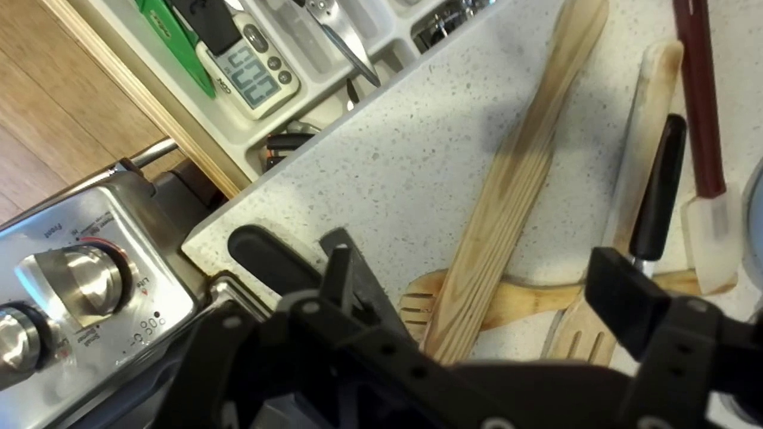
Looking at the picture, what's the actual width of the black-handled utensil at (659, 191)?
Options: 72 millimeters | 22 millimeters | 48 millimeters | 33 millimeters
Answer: 22 millimeters
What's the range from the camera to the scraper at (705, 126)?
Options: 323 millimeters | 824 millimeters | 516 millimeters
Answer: 323 millimeters
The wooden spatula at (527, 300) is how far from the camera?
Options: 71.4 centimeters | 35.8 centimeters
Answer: 35.8 centimeters
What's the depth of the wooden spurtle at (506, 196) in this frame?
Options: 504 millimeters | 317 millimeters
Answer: 317 millimeters
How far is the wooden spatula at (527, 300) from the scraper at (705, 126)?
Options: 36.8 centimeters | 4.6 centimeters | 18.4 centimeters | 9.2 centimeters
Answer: 18.4 centimeters
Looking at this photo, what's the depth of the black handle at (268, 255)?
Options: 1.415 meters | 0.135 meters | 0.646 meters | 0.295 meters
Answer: 0.295 meters
